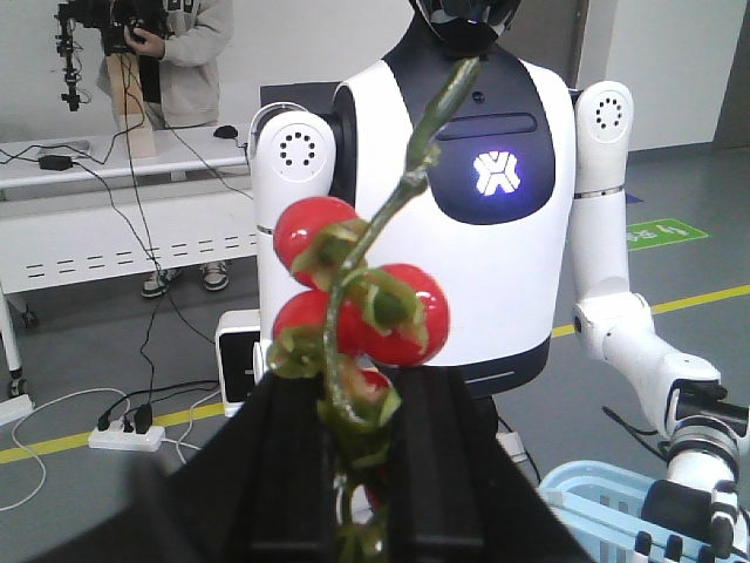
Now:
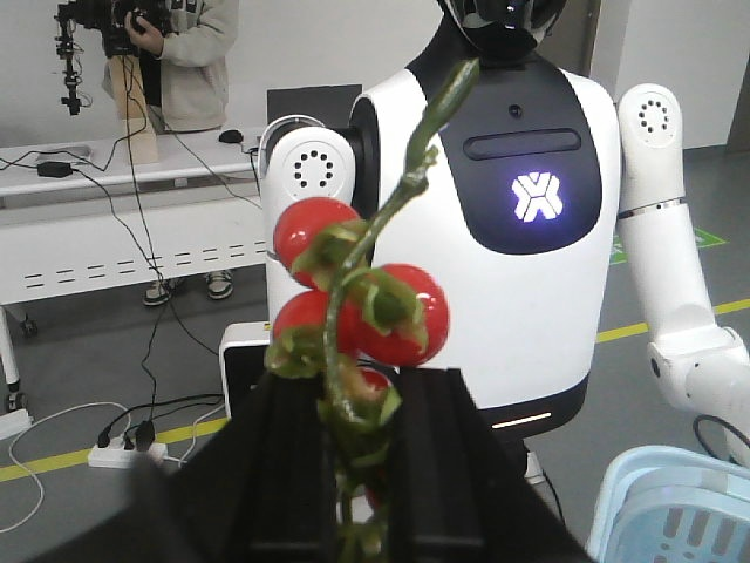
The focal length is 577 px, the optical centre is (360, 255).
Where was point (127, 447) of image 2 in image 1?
[126, 430]
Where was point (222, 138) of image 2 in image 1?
[217, 134]
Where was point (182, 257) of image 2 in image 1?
[179, 248]
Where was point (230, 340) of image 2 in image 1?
[225, 327]
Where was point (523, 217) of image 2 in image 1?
[484, 191]
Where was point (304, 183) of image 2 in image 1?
[289, 162]
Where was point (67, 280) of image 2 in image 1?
[67, 271]
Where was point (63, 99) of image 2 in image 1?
[63, 95]
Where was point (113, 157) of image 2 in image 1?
[112, 151]
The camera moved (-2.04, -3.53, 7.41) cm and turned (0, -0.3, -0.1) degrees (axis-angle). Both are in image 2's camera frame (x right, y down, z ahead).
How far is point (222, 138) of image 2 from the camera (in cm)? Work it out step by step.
Match in image 1: (217, 134)
Lens distortion: small
Without the rotation = (217, 134) rotated by (0, 0.3, 0.1) degrees = (220, 134)
Disparity in y = 134 - 138 = -4 px, too small to triangulate
Depth by eye ≈ 221.0 cm
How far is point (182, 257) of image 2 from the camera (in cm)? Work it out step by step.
Match in image 1: (179, 248)
Lens distortion: small
Without the rotation = (179, 248) rotated by (0, 0.3, 0.1) degrees = (182, 248)
Disparity in y = 248 - 257 = -9 px, too small to triangulate
Depth by eye ≈ 212.9 cm
